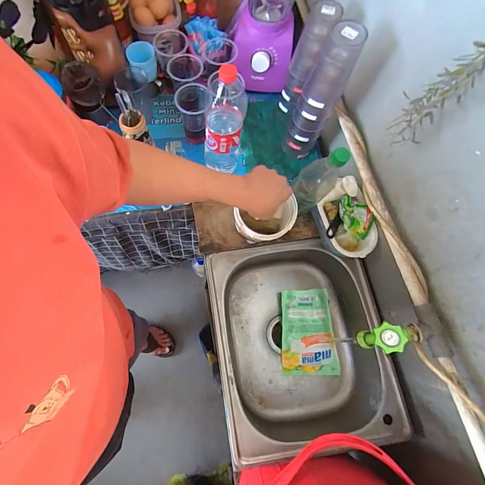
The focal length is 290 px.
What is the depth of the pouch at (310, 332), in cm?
80.2
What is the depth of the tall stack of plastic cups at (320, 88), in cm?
66.0
